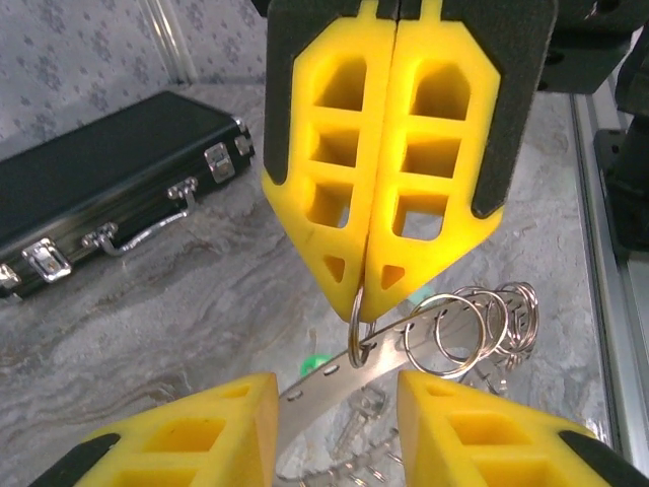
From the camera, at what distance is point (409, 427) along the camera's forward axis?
0.078m

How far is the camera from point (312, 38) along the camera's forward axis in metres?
0.077

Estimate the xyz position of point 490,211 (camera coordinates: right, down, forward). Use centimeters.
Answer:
(3.0, -0.6, 7.5)

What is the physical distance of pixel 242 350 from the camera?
0.311 meters

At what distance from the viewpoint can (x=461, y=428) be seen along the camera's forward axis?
72 millimetres

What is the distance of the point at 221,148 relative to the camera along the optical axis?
0.445 metres

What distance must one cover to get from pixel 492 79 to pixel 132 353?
33.9 centimetres

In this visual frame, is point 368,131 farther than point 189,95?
No

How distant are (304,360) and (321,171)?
239mm

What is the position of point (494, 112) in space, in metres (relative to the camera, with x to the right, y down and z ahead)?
(0.029, -0.024, 0.071)

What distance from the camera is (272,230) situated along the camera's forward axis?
0.411 meters

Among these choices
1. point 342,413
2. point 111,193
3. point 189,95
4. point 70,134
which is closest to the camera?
point 342,413

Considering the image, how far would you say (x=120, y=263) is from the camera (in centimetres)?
40.7

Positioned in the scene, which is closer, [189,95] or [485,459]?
[485,459]

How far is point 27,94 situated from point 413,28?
0.715 metres

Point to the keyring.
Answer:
(354, 337)

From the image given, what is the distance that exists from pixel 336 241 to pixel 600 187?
408 mm

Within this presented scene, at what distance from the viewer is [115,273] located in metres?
0.398
